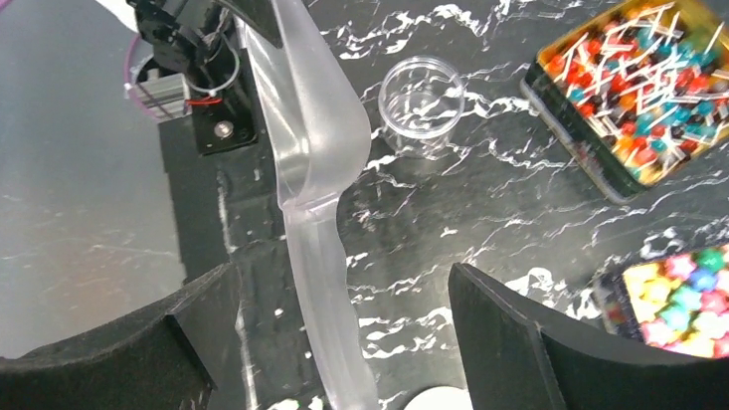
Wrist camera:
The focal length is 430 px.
- Along the approach direction, how far is the translucent scoop at 315,115 past the fingertips?
- 62 millimetres.
- Is the translucent scoop at 315,115 positioned to the left or right of the gripper in this frame?
- Left.
